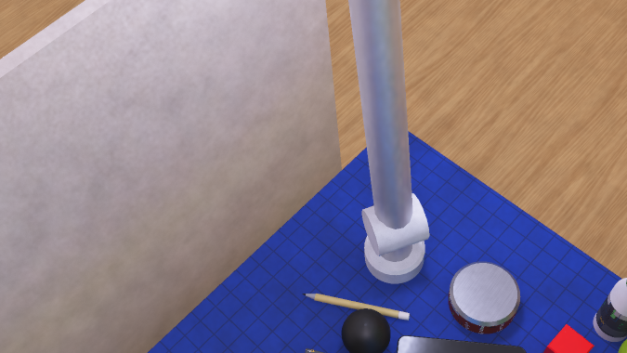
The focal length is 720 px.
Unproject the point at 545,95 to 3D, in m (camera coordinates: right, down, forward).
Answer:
(0.639, -0.224, 1.973)

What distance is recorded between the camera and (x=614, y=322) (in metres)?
0.82

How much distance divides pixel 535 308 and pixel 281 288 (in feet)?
1.05

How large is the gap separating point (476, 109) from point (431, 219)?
1.06m

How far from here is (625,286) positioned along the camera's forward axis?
780mm

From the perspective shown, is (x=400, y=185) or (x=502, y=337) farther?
(x=502, y=337)

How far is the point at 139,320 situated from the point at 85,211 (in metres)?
0.31

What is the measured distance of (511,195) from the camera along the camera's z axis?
5.963 ft

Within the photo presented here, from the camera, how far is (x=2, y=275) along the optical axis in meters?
0.84

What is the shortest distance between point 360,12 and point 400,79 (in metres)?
0.09

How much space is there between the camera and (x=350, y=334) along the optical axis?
84.4 centimetres

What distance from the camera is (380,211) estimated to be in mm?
825

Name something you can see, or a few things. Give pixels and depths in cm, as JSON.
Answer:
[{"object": "block", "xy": [567, 350], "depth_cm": 82.6}, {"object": "bottle", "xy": [626, 305], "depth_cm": 78.4}, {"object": "ball", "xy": [366, 333], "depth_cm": 83.7}]

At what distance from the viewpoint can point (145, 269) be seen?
105.7 cm

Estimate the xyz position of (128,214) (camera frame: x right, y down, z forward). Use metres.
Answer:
(-0.242, 0.049, 0.948)

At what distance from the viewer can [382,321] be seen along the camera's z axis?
2.789 ft
